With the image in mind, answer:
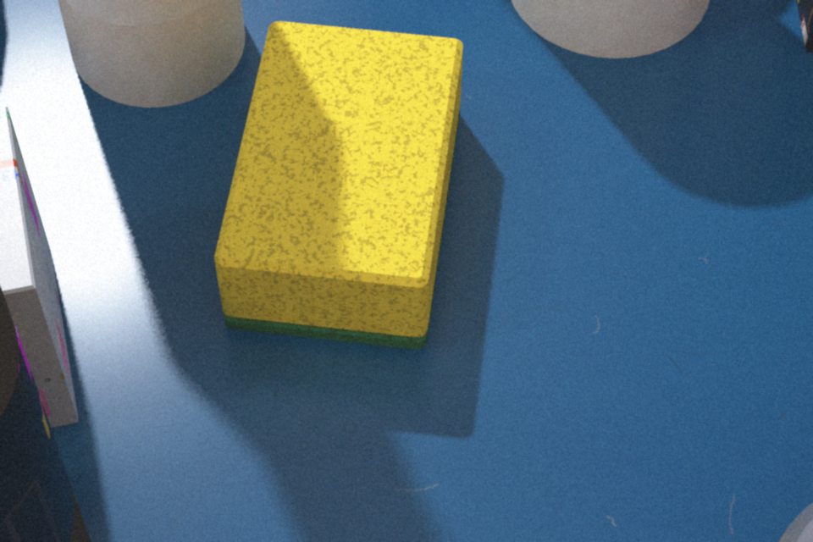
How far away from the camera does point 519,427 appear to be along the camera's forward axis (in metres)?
0.495

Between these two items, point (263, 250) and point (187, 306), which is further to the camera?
point (187, 306)

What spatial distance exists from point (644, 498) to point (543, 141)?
13.3 centimetres

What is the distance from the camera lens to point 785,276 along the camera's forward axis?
1.724 feet

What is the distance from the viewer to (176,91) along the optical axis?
55.8 centimetres

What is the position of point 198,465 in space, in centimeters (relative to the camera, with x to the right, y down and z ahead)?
(-6.0, 5.6, 48.7)

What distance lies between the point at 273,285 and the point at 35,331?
73 mm

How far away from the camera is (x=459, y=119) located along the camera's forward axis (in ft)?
1.839

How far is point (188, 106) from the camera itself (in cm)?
56.4

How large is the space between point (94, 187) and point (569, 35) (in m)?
0.168

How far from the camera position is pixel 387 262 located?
1.585 feet

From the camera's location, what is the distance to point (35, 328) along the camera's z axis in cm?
45.1

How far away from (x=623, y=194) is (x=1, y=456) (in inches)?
9.57

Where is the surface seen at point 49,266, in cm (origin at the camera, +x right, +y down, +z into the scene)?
(-10.8, -0.1, 50.7)

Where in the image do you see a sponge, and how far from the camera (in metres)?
(342, 185), 0.499 metres

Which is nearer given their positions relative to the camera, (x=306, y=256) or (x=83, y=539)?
(x=83, y=539)

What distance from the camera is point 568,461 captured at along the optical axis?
1.603ft

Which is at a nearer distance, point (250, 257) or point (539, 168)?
point (250, 257)
